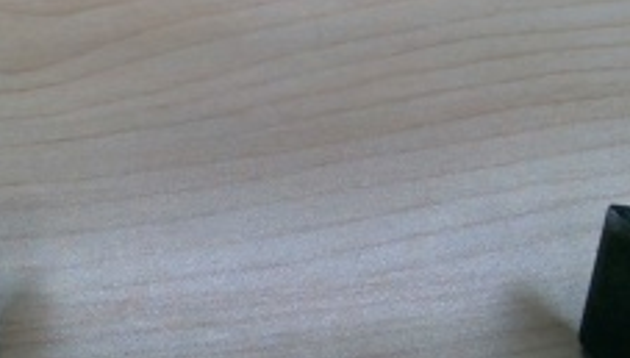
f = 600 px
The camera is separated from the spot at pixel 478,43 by 14 cm.
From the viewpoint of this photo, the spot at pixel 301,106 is 13 cm away.
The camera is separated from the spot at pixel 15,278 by 10 cm.
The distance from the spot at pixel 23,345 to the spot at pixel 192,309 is 3 cm.
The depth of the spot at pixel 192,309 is 10 cm.
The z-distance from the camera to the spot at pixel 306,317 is 11 cm.
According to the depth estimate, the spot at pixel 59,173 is 11 cm from the camera.
